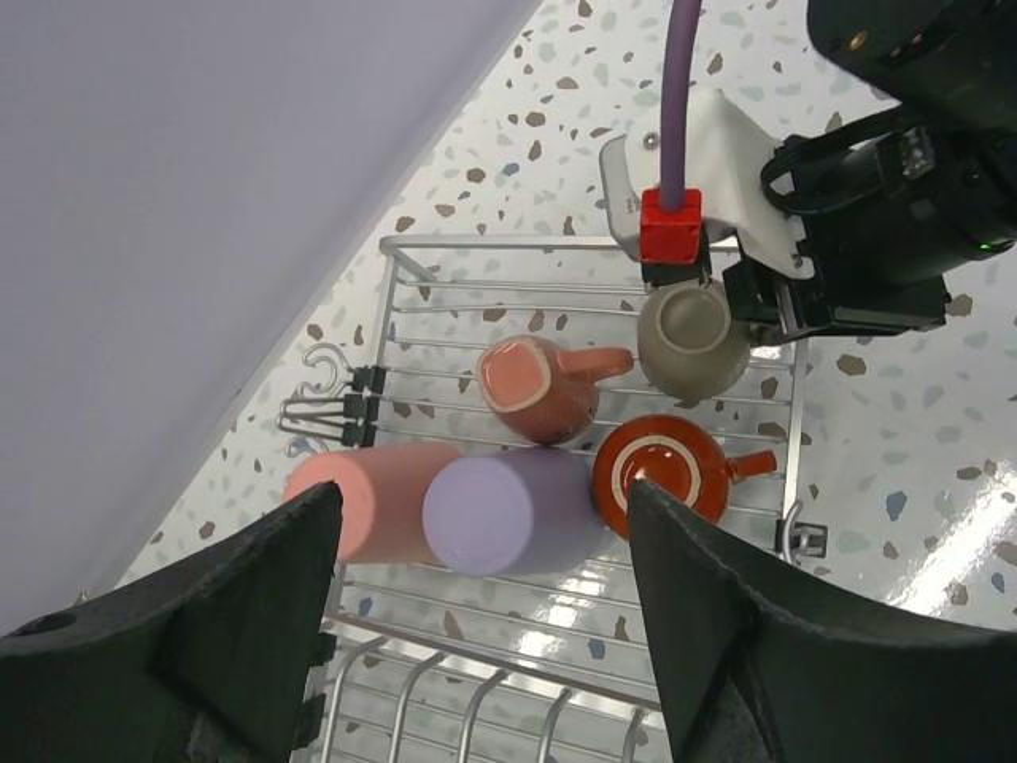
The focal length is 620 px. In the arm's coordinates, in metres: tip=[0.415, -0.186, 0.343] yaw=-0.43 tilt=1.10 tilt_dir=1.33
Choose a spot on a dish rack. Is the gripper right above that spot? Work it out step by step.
Dish rack: at (453, 666)
Where the gripper would land: (652, 516)
Offset right in the image ≈ -0.062 m
Offset up in the image ≈ -0.067 m
Image right, in the arm's axes = (cos(yaw), sin(yaw)) = (cos(-0.43), sin(-0.43)) = (0.909, -0.417)
Image up, in the arm's axes = (-sin(yaw), cos(yaw)) = (0.417, 0.909)
Move = offset right × image right + offset up × image up = -0.062 × (0.909, -0.417) + (-0.067) × (0.417, 0.909) = (-0.084, -0.035) m
Target = tip + move = (0.415, -0.186) + (-0.084, -0.035) = (0.331, -0.221) m
Distance to move = √((-0.084)² + (-0.035)²) = 0.091 m
Lined up (within 0.02 m)? 0.091 ≥ 0.02, so no
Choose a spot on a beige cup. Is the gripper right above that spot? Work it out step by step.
Beige cup: at (693, 350)
Where the gripper would land: (652, 516)
Offset right in the image ≈ 0.042 m
Offset up in the image ≈ 0.085 m
Image right, in the arm's axes = (cos(yaw), sin(yaw)) = (cos(-0.43), sin(-0.43)) = (0.909, -0.417)
Image up, in the arm's axes = (-sin(yaw), cos(yaw)) = (0.417, 0.909)
Move = offset right × image right + offset up × image up = 0.042 × (0.909, -0.417) + 0.085 × (0.417, 0.909) = (0.074, 0.060) m
Target = tip + move = (0.415, -0.186) + (0.074, 0.060) = (0.489, -0.126) m
Distance to move = √(0.074² + 0.060²) = 0.095 m
Lined up (within 0.02 m)? 0.095 ≥ 0.02, so no
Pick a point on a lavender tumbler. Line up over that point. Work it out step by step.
Lavender tumbler: at (514, 512)
Where the gripper would land: (652, 516)
Offset right in the image ≈ -0.046 m
Offset up in the image ≈ -0.001 m
Image right, in the arm's axes = (cos(yaw), sin(yaw)) = (cos(-0.43), sin(-0.43)) = (0.909, -0.417)
Image up, in the arm's axes = (-sin(yaw), cos(yaw)) = (0.417, 0.909)
Move = offset right × image right + offset up × image up = -0.046 × (0.909, -0.417) + (-0.001) × (0.417, 0.909) = (-0.042, 0.018) m
Target = tip + move = (0.415, -0.186) + (-0.042, 0.018) = (0.373, -0.168) m
Distance to move = √((-0.042)² + 0.018²) = 0.046 m
Lined up already (within 0.02 m)? 0.046 ≥ 0.02, so no
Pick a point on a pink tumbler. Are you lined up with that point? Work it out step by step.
Pink tumbler: at (383, 480)
Where the gripper would land: (652, 516)
Offset right in the image ≈ -0.124 m
Offset up in the image ≈ 0.017 m
Image right, in the arm's axes = (cos(yaw), sin(yaw)) = (cos(-0.43), sin(-0.43)) = (0.909, -0.417)
Image up, in the arm's axes = (-sin(yaw), cos(yaw)) = (0.417, 0.909)
Move = offset right × image right + offset up × image up = -0.124 × (0.909, -0.417) + 0.017 × (0.417, 0.909) = (-0.106, 0.067) m
Target = tip + move = (0.415, -0.186) + (-0.106, 0.067) = (0.309, -0.119) m
Distance to move = √((-0.106)² + 0.067²) = 0.125 m
Lined up (within 0.02 m)? 0.125 ≥ 0.02, so no
